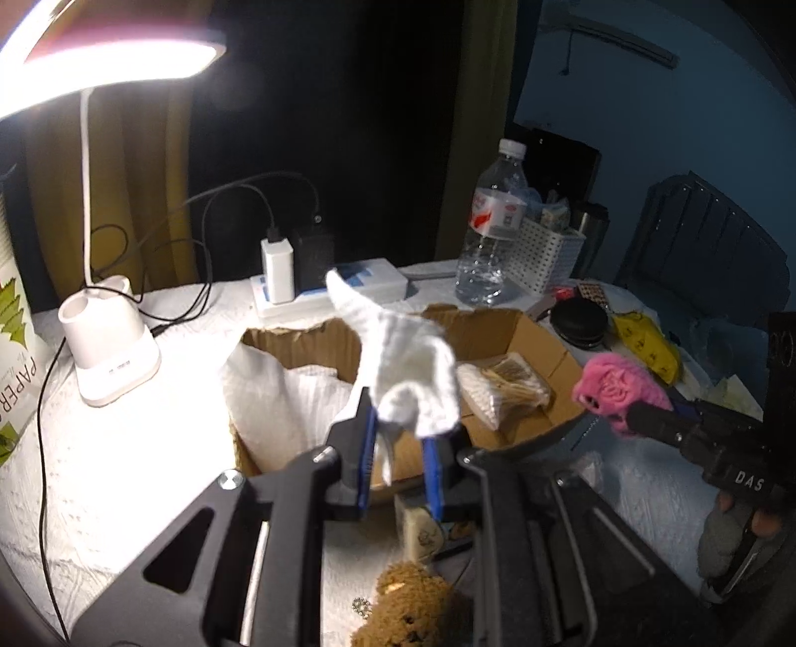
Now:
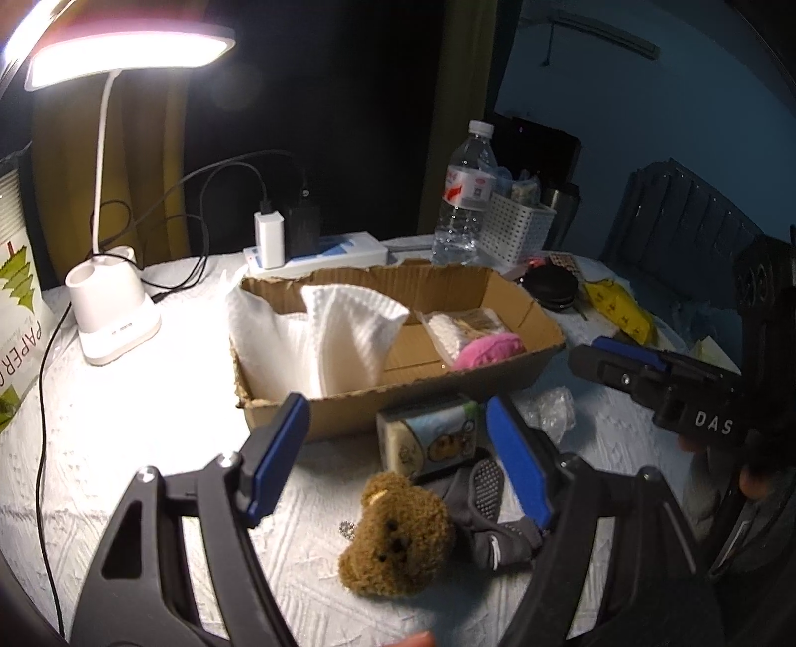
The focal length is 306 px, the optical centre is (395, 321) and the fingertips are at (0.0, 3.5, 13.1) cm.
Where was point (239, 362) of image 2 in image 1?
[239, 439]
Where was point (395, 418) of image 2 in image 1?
[415, 503]
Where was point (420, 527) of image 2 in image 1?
[438, 623]
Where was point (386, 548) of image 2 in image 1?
[401, 638]
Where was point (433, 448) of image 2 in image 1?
[454, 529]
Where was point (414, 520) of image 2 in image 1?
[432, 616]
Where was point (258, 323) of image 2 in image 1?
[260, 394]
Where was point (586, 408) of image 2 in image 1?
[612, 463]
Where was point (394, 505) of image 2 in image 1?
[412, 601]
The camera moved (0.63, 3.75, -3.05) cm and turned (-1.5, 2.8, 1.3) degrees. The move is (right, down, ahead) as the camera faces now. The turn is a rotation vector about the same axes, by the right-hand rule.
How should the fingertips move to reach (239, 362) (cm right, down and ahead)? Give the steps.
Match in image 1: (239, 439)
Lens distortion: too large to triangulate
Depth by eye ≈ 16.9 cm
Right of the camera ≈ -9.6 cm
Down from the camera ≈ 2.5 cm
From the fingertips = (right, down, depth) - fingertips = (-9.6, 2.5, 16.9) - (0.0, 3.5, 13.1) = (-9.6, -1.0, 3.8) cm
Would closing now pinch that exact spot? no
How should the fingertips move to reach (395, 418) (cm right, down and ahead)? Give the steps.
Match in image 1: (415, 503)
Lens distortion: too large to triangulate
Depth by eye ≈ 18.1 cm
Right of the camera ≈ 0.0 cm
Down from the camera ≈ 5.9 cm
From the fingertips = (right, down, depth) - fingertips = (0.0, 5.9, 18.1) - (0.0, 3.5, 13.1) = (0.0, 2.4, 5.0) cm
Would closing now pinch that exact spot? no
